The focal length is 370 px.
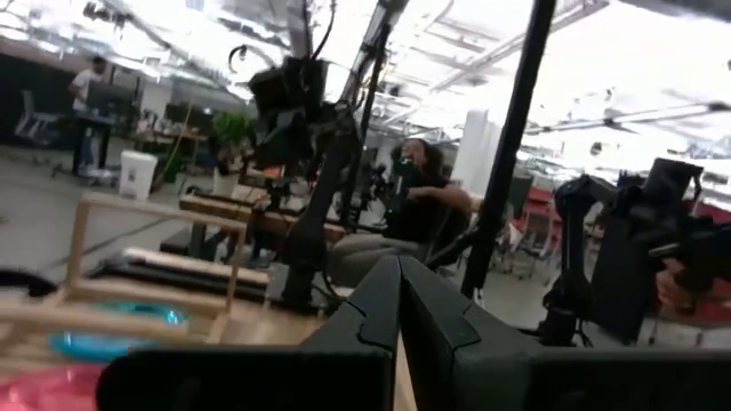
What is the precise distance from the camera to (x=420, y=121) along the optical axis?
18.199 feet

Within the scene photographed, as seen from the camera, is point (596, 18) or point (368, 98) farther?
point (596, 18)

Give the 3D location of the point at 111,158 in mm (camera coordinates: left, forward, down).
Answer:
(3663, 5231, -721)

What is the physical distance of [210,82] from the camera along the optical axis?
5255mm

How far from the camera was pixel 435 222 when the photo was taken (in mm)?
2380

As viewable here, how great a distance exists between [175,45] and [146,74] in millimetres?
573

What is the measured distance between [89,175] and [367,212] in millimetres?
4704

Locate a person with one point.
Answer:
[417,195]

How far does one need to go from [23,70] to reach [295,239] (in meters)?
6.350

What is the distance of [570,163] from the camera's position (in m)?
5.253

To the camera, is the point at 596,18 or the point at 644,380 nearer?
the point at 644,380

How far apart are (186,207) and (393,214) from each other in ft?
3.666

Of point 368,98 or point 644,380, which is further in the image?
point 368,98

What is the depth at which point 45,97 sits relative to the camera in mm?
4939

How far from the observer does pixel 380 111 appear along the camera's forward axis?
5452 millimetres

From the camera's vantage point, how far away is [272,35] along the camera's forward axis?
5.283 meters

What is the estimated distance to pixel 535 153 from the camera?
17.259ft

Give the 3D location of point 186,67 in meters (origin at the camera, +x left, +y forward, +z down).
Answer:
(2.548, 5.164, -1.980)
